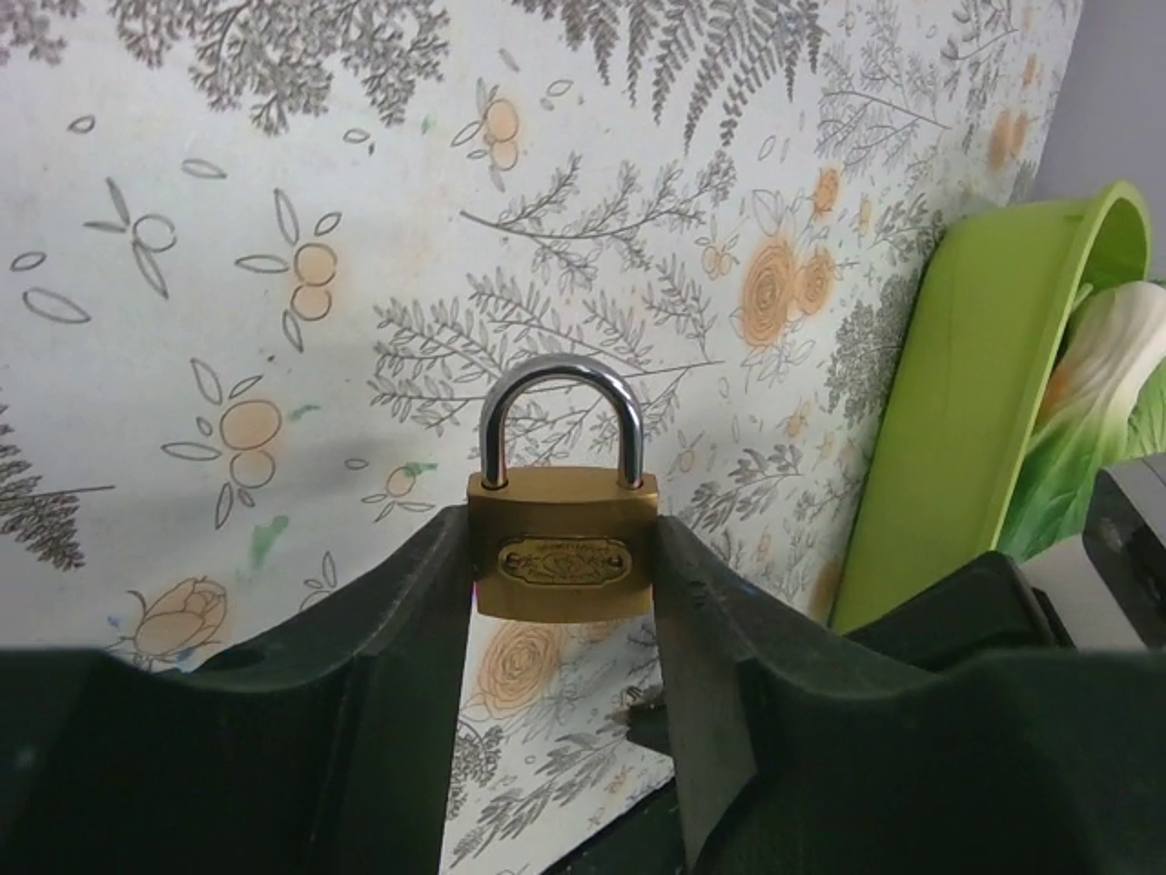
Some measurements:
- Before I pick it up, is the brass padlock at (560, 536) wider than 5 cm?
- Nope.
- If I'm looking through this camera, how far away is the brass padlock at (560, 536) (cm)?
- 13.4 cm.
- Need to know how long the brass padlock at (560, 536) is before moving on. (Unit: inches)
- 2.1 in.
